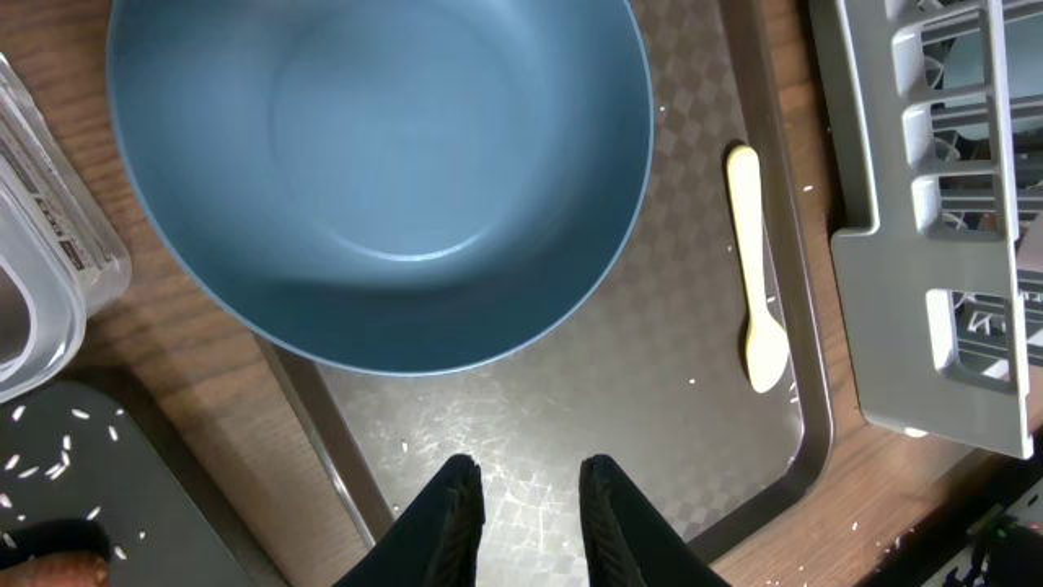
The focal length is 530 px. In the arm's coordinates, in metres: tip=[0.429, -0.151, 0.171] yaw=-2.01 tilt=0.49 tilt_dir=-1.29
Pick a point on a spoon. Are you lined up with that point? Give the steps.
Spoon: pixel (766, 335)
Where the gripper would land: (395, 322)
Offset right in the picture ~ 0.233 m
Offset up in the picture ~ -0.025 m
Picture right, in the arm's axes = (cos(yaw), sin(yaw)) = (cos(-2.01), sin(-2.01)) = (-0.425, -0.905)
Picture up, in the arm's axes = (-sin(yaw), cos(yaw)) = (0.905, -0.425)
Move = offset right * picture right + offset up * picture up = 0.233 * (-0.425, -0.905) + (-0.025) * (0.905, -0.425) = (-0.122, -0.200) m
New position = tip + move = (0.429, -0.151) + (-0.122, -0.200) = (0.307, -0.351) m
Distance to move = sqrt((-0.122)**2 + (-0.200)**2) = 0.234 m
Lined up (within 0.02 m)? 0.234 >= 0.02, so no
